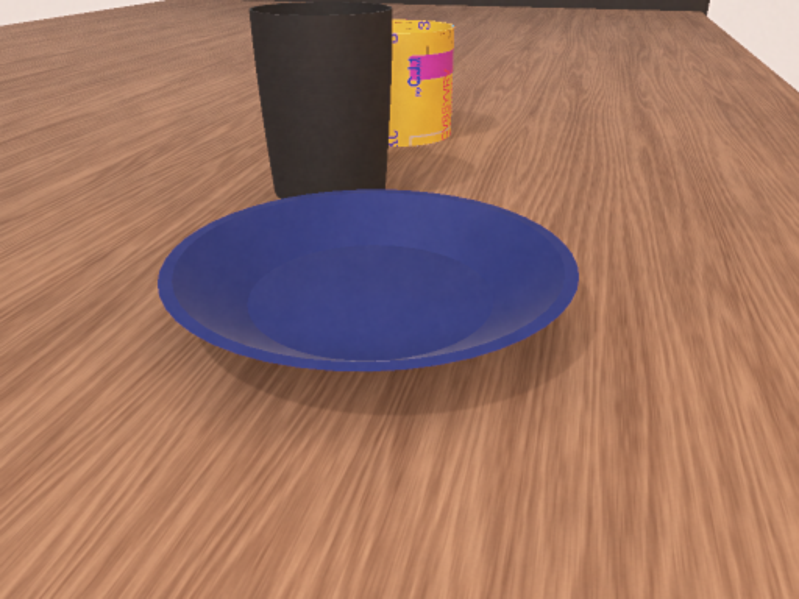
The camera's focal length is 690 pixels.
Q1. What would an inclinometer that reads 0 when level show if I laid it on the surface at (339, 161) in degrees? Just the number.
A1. 86

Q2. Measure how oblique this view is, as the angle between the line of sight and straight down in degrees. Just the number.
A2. 62

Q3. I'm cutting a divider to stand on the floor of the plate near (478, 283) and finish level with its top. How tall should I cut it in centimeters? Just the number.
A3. 1.6

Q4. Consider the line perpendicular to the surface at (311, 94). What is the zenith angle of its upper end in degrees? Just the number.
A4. 88

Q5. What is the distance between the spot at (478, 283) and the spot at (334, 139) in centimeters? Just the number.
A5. 11.8

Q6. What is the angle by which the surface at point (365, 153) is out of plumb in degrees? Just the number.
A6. 4

